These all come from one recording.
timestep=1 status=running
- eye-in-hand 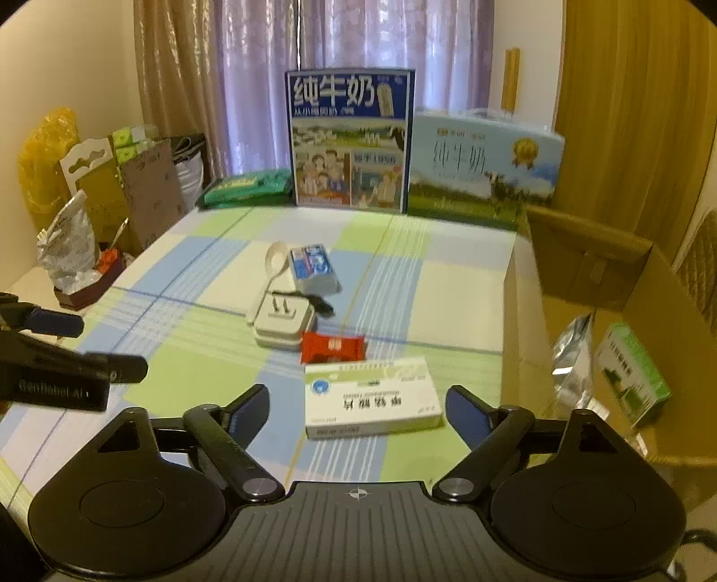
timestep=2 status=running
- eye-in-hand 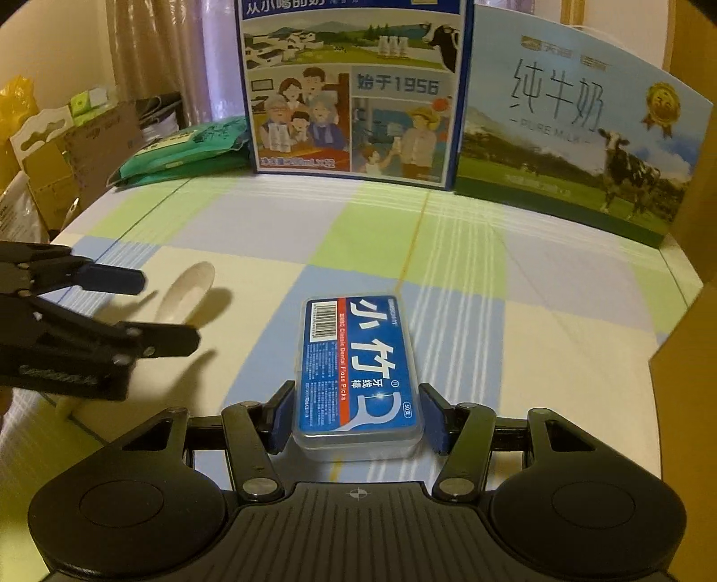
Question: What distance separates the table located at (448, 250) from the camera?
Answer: Roughly 26 centimeters.

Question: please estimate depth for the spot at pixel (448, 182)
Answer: Roughly 32 centimeters.

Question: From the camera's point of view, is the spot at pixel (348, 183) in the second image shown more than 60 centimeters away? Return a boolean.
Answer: False

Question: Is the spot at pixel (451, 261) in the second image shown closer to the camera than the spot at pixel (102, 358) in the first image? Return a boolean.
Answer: False

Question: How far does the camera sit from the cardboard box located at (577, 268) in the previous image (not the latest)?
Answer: Roughly 39 centimeters.

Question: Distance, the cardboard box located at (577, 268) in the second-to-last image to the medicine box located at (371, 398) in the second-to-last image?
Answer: Roughly 34 centimeters.

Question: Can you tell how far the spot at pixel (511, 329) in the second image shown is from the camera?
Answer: Roughly 20 centimeters.

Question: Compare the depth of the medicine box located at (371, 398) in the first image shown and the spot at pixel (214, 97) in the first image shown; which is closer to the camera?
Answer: The medicine box located at (371, 398) in the first image shown.

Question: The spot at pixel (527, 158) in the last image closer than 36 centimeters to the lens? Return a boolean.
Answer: True

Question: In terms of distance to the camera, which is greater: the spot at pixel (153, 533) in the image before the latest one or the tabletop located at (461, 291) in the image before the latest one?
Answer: The tabletop located at (461, 291) in the image before the latest one.

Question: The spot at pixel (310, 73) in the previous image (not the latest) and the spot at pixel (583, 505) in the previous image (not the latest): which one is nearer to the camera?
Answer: The spot at pixel (583, 505) in the previous image (not the latest).

